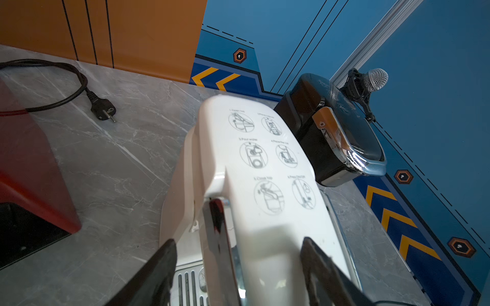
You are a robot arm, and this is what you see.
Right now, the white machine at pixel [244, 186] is 33 mm from the gripper tips.
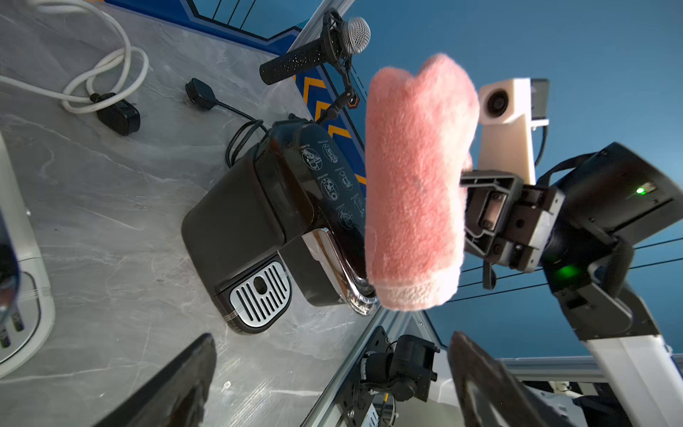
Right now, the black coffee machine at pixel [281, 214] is 150 mm from the gripper tips.
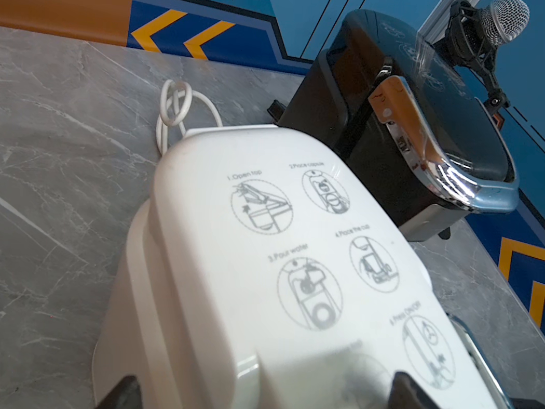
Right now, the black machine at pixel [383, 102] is 213 mm from the gripper tips.
